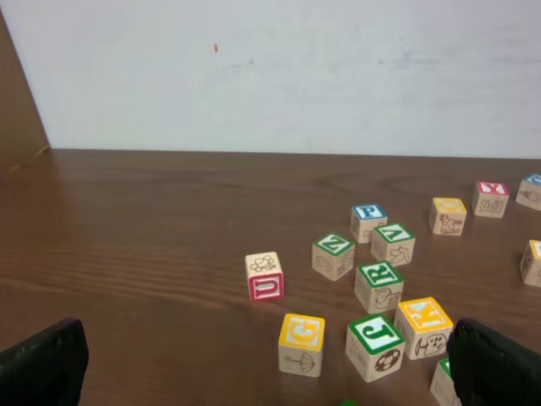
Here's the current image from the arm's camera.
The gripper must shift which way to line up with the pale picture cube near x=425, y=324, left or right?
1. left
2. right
2. right
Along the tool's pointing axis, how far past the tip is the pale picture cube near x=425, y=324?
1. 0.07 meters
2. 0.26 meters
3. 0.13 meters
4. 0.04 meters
3. 0.13 meters
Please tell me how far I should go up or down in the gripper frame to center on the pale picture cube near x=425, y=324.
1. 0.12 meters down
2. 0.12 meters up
1. 0.12 meters down
